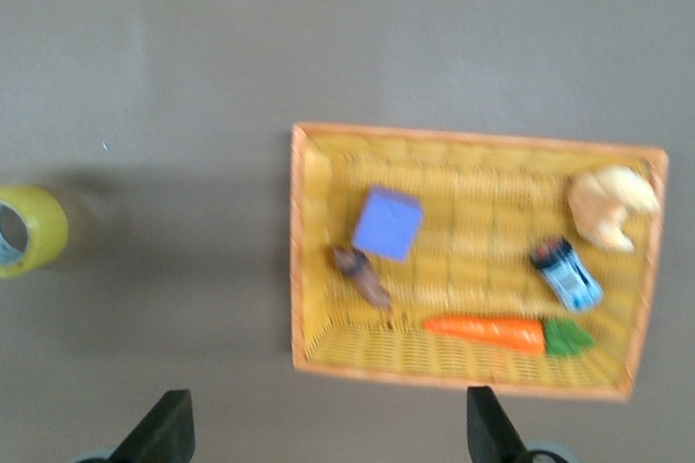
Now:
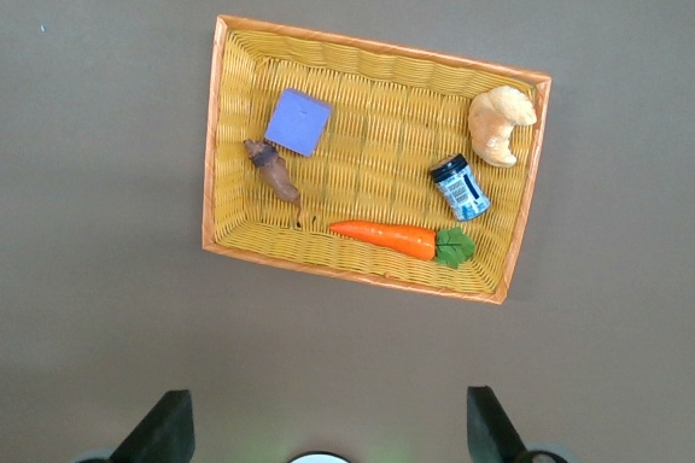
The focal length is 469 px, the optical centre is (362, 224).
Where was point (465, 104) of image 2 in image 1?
[563, 182]
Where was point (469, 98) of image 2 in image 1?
[568, 176]
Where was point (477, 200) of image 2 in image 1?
[588, 287]
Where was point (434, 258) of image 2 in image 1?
[544, 352]
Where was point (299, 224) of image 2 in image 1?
[390, 325]
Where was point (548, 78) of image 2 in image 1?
[662, 152]
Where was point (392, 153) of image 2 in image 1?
[485, 240]
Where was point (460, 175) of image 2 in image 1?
[566, 261]
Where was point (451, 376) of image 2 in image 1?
out of view
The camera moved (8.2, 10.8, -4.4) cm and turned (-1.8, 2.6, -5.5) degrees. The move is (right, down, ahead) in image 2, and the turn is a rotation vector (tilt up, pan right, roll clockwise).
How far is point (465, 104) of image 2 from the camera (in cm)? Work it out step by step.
Same point in image 1: (563, 182)
Lens distortion: small
With the camera's turn undone = (563, 182) rotated by (1.8, -2.6, 5.5) degrees = (543, 186)
Parallax in y = 186 − 104 = 82 px
Pixels from centre = 186 − 224 = -38 px
Depth = (focal length × move down − pixels from centre × move ahead) / parallax = (469 × 10.8 − (-38) × (-4.4)) / 82 = (5065.2 − 167.2) / 82 = 4898 / 82 = 59.7 cm
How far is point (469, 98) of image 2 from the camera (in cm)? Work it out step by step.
Same point in image 1: (568, 176)
Lens distortion: small
With the camera's turn undone = (568, 176) rotated by (1.8, -2.6, 5.5) degrees = (548, 181)
Parallax in y = 181 − 98 = 83 px
Pixels from centre = 181 − 224 = -43 px
Depth = (focal length × move down − pixels from centre × move ahead) / parallax = (469 × 10.8 − (-43) × (-4.4)) / 83 = (5065.2 − 189.2) / 83 = 4876 / 83 = 58.7 cm
